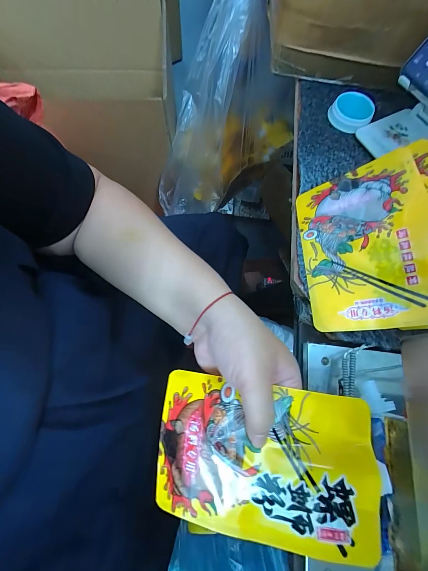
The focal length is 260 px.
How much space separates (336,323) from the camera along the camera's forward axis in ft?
0.936

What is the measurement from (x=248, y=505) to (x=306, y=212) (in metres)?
0.304

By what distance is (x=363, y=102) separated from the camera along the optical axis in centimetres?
37.6

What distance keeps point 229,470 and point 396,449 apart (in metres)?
0.122

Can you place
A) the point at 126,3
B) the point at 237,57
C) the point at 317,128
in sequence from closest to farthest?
the point at 317,128
the point at 237,57
the point at 126,3

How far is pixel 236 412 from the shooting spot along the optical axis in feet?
0.746

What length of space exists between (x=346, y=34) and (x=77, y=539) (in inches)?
27.19

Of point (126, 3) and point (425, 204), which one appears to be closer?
point (425, 204)

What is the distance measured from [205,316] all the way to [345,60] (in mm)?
422

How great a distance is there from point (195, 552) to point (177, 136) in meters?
0.769

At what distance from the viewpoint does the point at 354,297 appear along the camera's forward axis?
29.0 centimetres

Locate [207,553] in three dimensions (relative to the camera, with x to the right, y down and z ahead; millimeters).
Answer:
(-9, 373, 367)

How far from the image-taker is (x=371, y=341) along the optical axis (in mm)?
286

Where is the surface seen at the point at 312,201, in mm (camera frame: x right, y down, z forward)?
(122, -103, 326)

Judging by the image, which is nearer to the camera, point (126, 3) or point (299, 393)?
point (299, 393)

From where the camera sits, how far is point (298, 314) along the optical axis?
323 mm

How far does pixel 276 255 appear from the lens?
0.955 m

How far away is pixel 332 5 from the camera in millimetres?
329

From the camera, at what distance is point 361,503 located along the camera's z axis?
0.656ft

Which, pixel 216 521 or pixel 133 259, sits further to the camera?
pixel 133 259

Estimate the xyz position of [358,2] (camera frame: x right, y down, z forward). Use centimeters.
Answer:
(17.4, -34.1, 31.8)

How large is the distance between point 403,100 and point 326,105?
105 millimetres

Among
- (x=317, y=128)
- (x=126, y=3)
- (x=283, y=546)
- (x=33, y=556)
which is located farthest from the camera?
(x=126, y=3)
